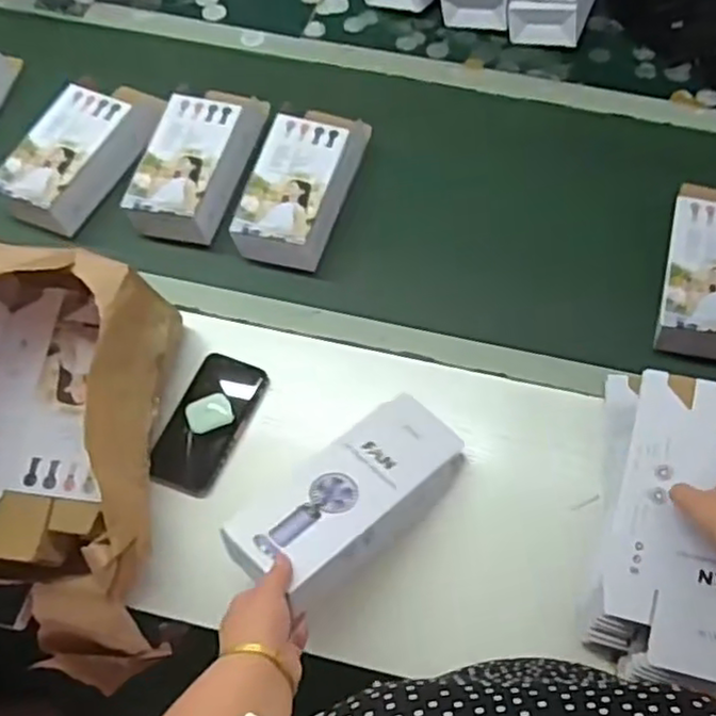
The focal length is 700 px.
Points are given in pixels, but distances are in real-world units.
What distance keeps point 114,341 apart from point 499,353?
413mm

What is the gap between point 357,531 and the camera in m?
0.65

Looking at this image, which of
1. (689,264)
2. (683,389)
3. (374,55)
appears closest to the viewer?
(683,389)

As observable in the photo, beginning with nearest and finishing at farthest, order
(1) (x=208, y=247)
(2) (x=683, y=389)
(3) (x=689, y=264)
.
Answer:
(2) (x=683, y=389) < (3) (x=689, y=264) < (1) (x=208, y=247)

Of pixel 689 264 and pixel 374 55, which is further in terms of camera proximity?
pixel 374 55

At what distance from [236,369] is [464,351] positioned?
26.5 centimetres

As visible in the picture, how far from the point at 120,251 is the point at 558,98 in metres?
0.60

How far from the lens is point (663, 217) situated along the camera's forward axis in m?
0.80

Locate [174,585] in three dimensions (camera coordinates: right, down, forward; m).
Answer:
(-0.192, 0.244, 0.749)

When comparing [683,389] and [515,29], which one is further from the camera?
[515,29]

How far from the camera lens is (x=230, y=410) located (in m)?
0.81

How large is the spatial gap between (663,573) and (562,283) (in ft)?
1.21

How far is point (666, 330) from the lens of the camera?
75.0 cm

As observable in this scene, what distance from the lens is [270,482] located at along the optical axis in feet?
2.64

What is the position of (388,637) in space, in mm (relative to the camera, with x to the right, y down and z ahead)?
(34, 319, 764)

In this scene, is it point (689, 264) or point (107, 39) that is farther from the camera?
point (107, 39)

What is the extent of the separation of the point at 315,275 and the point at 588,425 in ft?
1.24

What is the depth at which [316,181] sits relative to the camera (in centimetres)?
89.3

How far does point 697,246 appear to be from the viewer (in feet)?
2.56

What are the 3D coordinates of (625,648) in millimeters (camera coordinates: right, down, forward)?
(253, 275, 605)

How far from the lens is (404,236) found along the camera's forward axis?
2.933ft

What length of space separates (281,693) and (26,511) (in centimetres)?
35.5

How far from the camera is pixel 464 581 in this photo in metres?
0.77
